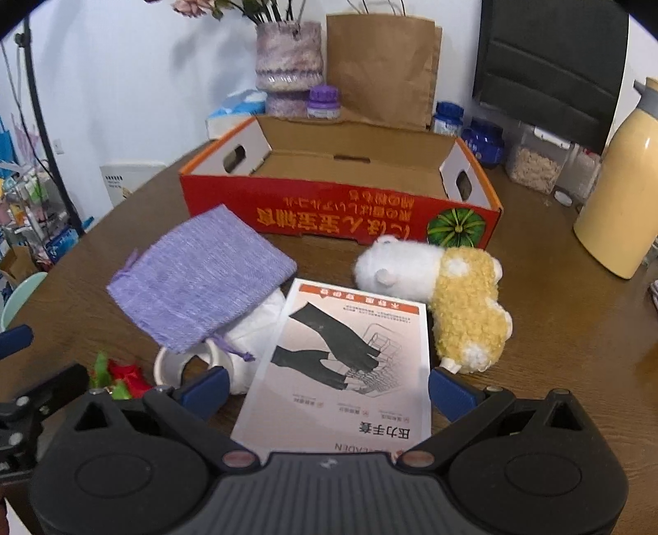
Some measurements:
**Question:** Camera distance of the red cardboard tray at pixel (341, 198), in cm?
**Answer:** approximately 27.1 cm

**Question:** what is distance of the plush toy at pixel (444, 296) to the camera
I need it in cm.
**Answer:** approximately 21.3 cm

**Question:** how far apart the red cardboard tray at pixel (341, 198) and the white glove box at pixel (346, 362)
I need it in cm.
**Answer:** approximately 16.4 cm

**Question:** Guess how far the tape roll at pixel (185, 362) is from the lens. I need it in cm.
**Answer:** approximately 20.6 cm

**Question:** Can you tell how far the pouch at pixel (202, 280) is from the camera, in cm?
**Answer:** approximately 22.1 cm

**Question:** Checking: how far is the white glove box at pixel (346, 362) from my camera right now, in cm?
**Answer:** approximately 16.8 cm

